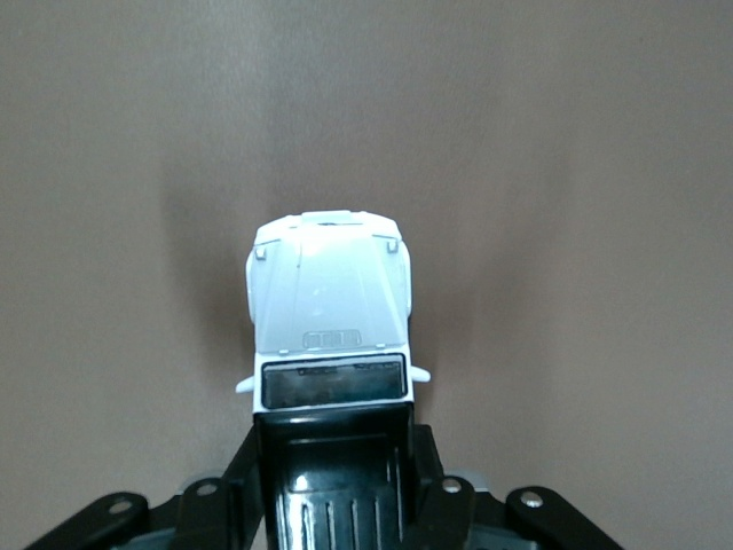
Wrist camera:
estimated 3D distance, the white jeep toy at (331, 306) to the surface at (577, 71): 12.3 cm
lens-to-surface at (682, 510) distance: 19.3 cm
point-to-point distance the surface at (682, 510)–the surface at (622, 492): 3.0 cm
